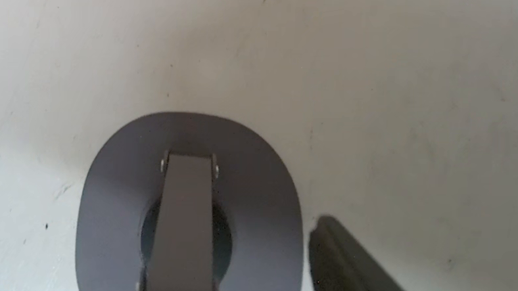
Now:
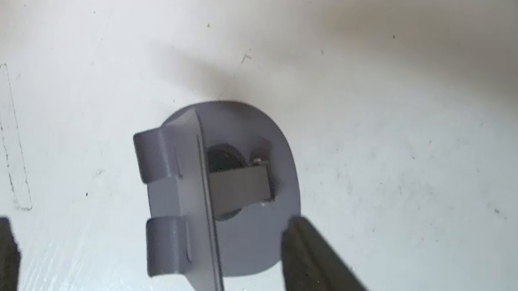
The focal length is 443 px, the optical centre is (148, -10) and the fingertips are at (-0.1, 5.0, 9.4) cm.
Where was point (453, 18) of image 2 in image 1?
out of view
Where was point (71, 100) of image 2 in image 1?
[6, 84]
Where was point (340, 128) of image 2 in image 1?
[406, 76]
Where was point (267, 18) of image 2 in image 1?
out of view
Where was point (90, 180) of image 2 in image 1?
[50, 202]
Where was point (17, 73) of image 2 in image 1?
out of view
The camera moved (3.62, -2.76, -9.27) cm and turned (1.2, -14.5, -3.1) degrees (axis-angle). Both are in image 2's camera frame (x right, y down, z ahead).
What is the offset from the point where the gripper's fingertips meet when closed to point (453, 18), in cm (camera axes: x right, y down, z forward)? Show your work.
In image 1: out of view, so can't triangulate
Depth by eye: about 22.9 cm
Right of the camera = (x - centre x) * depth / focal length = (453 - 148) * 22.9 / 443 = 15.8 cm
Down from the camera = (y - centre y) * depth / focal length = (18 - (-10)) * 22.9 / 443 = 1.4 cm
From the fingertips = (right, down, depth) - fingertips = (15.8, 1.4, 22.9) - (-0.1, 5.0, 9.4) = (15.9, -3.6, 13.5) cm
Would the fingertips close on that exact spot? no
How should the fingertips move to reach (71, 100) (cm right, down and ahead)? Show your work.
In image 1: (6, 84)
Lens distortion: small
With the camera's turn undone = (6, 84) rotated by (-1.2, 14.5, 3.1) degrees = (117, 85)
Parallax in x = 117 - 71 = 46 px
Pixels from centre = 117 - 148 = -31 px
Depth = (focal length * move right - pixels from centre * move ahead) / parallax = (443 * 3.62 - (-31) * (-9.27)) / 46 = (1603.66 - 287.37) / 46 = 1316.29 / 46 = 28.6 cm
Right of the camera: about -5.0 cm
Down from the camera: about 6.7 cm
From the fingertips = (right, down, depth) - fingertips = (-5.0, 6.7, 28.6) - (-0.1, 5.0, 9.4) = (-4.9, 1.7, 19.2) cm
Would the fingertips close on that exact spot? no
